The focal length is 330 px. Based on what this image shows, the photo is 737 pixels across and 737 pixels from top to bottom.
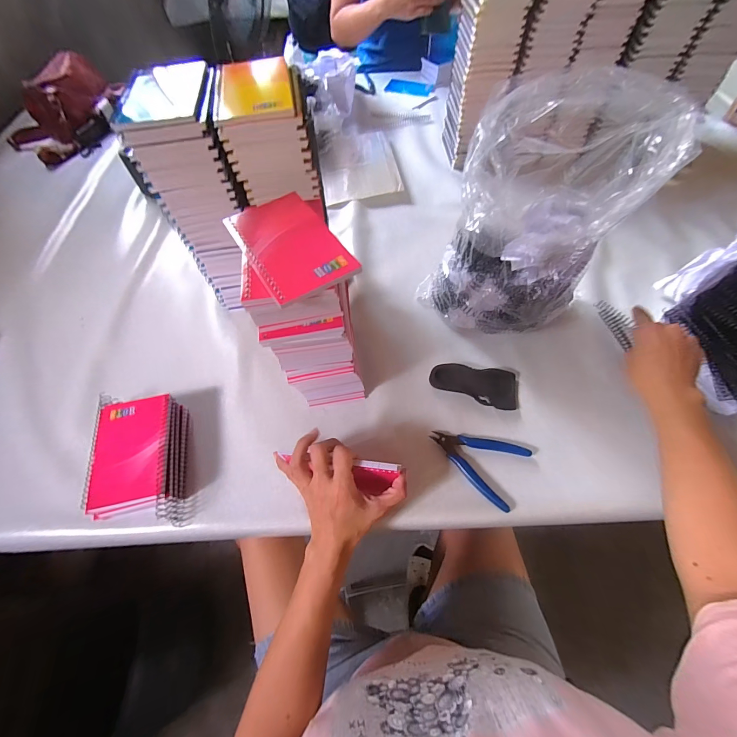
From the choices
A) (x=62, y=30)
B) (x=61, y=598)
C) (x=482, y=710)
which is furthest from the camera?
(x=62, y=30)

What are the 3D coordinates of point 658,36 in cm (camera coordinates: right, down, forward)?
(49.9, -57.2, 57.5)

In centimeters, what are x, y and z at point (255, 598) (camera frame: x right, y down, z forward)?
(-16.5, 33.5, 48.6)

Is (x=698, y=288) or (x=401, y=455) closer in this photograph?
(x=401, y=455)

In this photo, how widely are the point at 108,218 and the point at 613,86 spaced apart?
2.939 feet

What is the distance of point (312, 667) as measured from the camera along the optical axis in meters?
0.31

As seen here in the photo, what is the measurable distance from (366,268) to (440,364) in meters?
0.24

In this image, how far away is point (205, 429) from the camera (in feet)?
1.52

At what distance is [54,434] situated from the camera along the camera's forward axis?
0.47 m

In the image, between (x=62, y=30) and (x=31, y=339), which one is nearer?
(x=31, y=339)

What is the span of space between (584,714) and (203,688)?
1054 millimetres

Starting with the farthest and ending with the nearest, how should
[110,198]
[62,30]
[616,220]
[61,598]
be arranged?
[62,30]
[61,598]
[110,198]
[616,220]

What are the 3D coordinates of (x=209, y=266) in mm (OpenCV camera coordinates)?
(-230, -148, 485)

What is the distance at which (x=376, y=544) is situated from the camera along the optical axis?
101.7cm

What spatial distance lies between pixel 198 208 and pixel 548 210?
414 mm

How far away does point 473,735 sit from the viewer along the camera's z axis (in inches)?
8.23

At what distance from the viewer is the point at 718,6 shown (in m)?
0.54

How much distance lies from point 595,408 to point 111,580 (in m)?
1.33

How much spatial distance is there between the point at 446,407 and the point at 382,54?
1180mm

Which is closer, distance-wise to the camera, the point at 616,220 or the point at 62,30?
the point at 616,220

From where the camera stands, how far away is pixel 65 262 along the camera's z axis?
2.093ft

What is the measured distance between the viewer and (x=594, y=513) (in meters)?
0.38

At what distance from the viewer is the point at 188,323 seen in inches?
23.06
